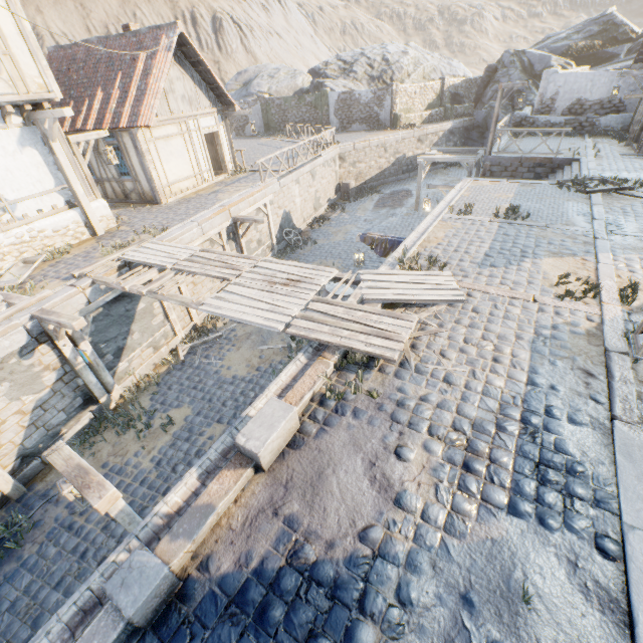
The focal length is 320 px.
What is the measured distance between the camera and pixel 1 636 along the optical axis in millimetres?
5414

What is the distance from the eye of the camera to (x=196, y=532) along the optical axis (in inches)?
129

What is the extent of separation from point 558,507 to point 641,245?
769 cm

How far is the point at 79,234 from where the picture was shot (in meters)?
11.1

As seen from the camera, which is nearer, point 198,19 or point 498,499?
point 498,499

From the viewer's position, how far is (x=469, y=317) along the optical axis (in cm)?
598

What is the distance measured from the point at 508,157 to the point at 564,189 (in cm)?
581

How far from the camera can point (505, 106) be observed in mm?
26422

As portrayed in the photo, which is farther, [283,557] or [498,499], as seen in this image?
[498,499]

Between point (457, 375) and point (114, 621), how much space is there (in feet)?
15.6

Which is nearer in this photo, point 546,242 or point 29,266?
point 546,242

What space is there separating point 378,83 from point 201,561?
130 feet

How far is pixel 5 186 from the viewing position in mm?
9289

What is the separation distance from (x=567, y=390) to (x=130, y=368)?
10703mm

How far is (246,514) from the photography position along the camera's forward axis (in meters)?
3.53

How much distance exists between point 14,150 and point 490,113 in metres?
31.5

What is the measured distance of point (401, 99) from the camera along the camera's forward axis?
27281 mm

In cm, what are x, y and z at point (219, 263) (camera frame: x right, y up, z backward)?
(-257, 146, -812)

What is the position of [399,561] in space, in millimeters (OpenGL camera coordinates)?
(746, -2296, -3080)

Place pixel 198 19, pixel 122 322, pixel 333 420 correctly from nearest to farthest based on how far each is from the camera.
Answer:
pixel 333 420 → pixel 122 322 → pixel 198 19

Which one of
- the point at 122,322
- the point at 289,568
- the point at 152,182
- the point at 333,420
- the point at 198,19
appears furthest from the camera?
the point at 198,19

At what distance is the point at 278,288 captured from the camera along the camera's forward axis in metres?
6.86

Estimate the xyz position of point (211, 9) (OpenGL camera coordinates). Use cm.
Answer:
(-1776, 5037, -5191)
